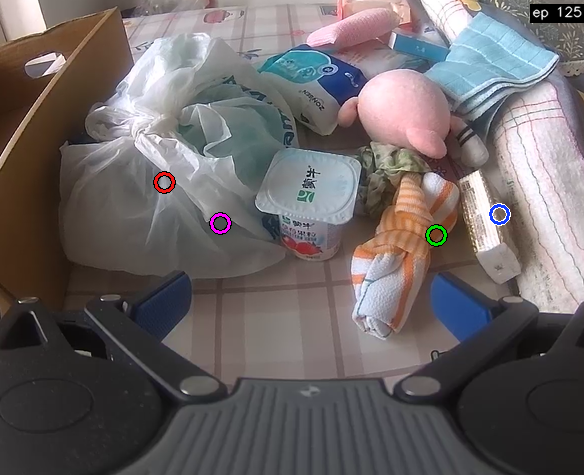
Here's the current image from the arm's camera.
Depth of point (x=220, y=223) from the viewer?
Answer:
26.8 centimeters
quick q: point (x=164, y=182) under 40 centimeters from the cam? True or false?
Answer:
True
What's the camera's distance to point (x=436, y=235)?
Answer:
27.7 centimeters
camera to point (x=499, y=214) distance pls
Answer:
25.4 centimeters
